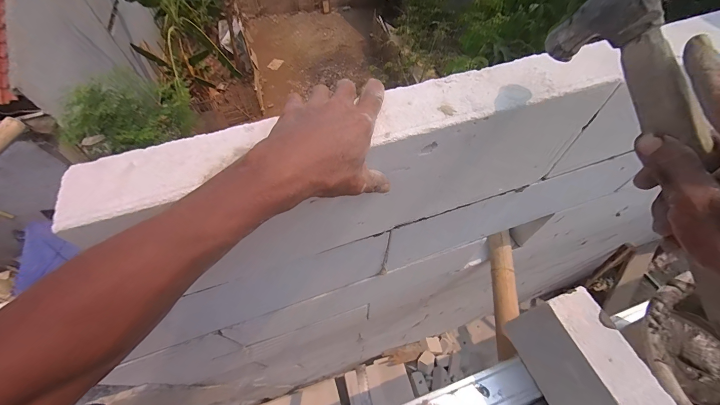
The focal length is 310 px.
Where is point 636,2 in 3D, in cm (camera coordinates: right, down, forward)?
(21.2, -15.3, 23.6)

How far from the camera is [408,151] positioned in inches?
13.15

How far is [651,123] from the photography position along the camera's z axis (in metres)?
0.250

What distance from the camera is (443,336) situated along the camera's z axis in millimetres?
2376

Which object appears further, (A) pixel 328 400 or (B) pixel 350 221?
(A) pixel 328 400

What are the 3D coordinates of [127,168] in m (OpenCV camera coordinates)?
(-0.219, -0.032, 0.290)

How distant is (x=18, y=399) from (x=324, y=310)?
0.576 meters

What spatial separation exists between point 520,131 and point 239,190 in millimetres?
333

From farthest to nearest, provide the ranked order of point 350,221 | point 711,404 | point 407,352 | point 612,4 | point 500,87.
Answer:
point 407,352
point 711,404
point 350,221
point 500,87
point 612,4

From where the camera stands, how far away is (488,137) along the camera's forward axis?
364 mm

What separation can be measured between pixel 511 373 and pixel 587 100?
522 mm

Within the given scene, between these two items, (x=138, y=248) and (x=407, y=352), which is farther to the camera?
(x=407, y=352)

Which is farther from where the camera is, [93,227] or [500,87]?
[500,87]

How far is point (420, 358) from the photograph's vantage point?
7.138 ft

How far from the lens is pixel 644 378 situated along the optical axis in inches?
17.16

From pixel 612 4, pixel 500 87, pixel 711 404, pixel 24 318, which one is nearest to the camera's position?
pixel 24 318

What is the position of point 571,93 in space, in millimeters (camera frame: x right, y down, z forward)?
(239, -123, 348)

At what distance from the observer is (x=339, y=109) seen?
28.5 centimetres

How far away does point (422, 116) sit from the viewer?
0.327 metres

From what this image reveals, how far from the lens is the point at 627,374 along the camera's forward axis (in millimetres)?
439

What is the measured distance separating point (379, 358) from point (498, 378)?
5.270 ft

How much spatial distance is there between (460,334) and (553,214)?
2033 mm

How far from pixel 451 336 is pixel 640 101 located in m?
2.493
